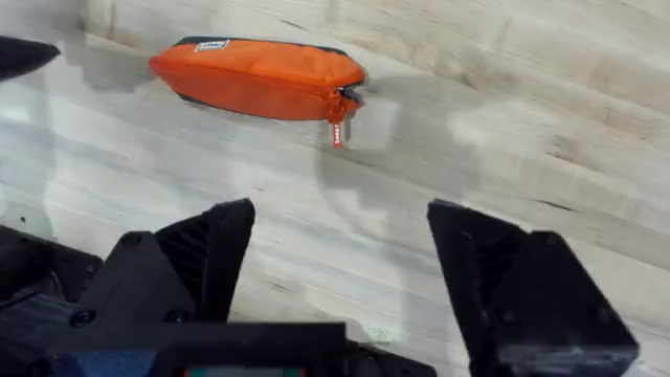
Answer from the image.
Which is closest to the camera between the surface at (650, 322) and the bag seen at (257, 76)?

the bag seen at (257, 76)

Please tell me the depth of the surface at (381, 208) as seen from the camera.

~50.6 centimetres

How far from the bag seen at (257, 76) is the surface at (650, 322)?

~60.5 centimetres

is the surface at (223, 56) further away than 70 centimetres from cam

no

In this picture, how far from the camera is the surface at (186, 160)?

~50.2 centimetres

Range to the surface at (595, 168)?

~48.4 centimetres

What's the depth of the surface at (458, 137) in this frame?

~48.3 centimetres

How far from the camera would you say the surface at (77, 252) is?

~52.9 centimetres

